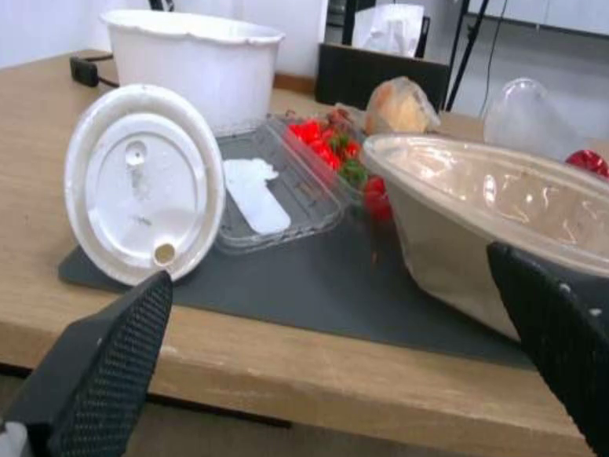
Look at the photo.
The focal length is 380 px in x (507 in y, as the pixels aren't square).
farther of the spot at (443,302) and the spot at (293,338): the spot at (443,302)
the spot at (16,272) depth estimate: 22 cm
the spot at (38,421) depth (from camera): 6 cm
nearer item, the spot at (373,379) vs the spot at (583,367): the spot at (583,367)
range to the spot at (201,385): 20 cm
